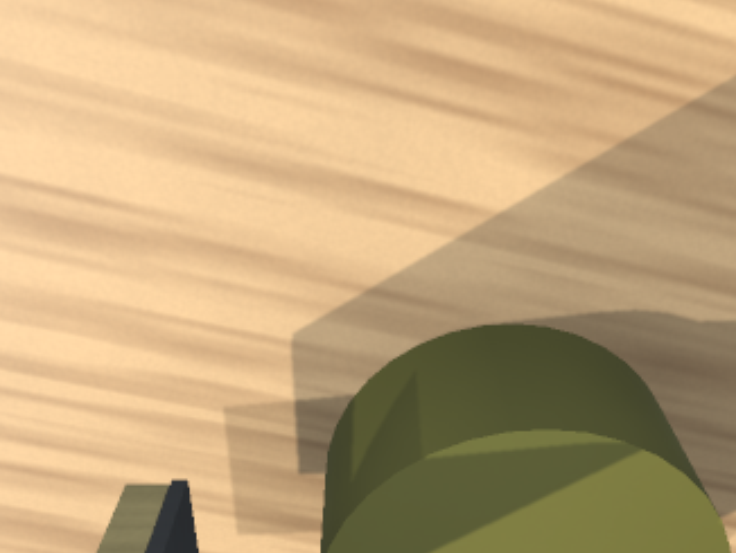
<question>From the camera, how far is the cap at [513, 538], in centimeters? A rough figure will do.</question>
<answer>Around 10 cm.</answer>
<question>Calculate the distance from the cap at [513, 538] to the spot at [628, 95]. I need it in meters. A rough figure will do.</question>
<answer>~0.05 m</answer>
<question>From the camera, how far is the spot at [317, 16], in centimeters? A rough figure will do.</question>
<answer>Roughly 10 cm from the viewpoint.</answer>
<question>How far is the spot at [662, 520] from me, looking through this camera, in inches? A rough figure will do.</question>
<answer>Around 4 in.</answer>
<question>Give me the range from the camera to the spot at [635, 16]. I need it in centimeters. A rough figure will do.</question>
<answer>It's 10 cm away.</answer>
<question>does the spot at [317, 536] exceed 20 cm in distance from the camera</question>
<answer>No</answer>
